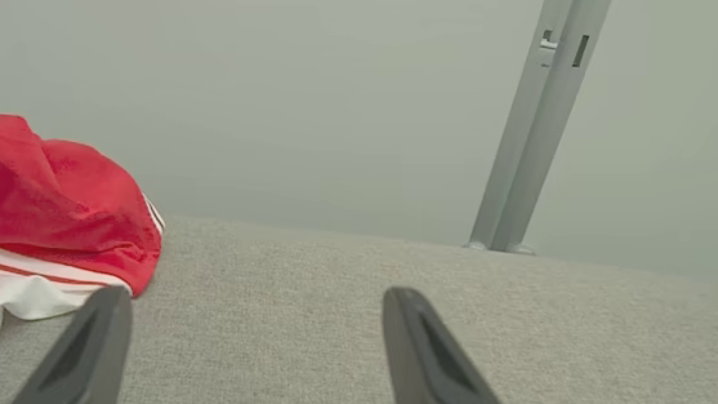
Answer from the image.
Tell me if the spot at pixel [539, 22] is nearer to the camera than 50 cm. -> nope
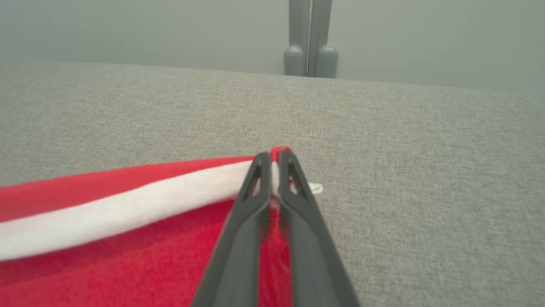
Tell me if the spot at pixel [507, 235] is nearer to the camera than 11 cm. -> nope
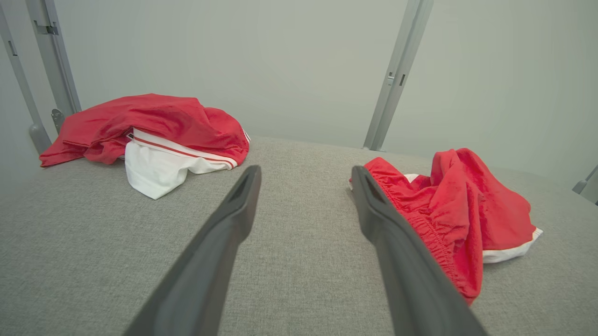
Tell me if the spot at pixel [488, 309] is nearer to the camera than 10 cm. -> nope
